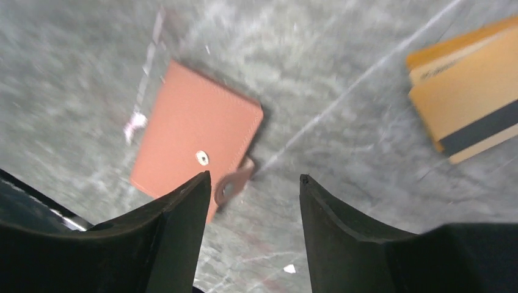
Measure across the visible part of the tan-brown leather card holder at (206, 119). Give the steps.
Actual span ≈ 8.7 cm
Opposite edges: (149, 122), (252, 170)
Apparent span = √((252 − 149)² + (170 − 122)²) = 114 px
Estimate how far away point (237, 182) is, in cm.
18.8
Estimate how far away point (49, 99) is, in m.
0.240
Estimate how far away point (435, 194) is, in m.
0.176
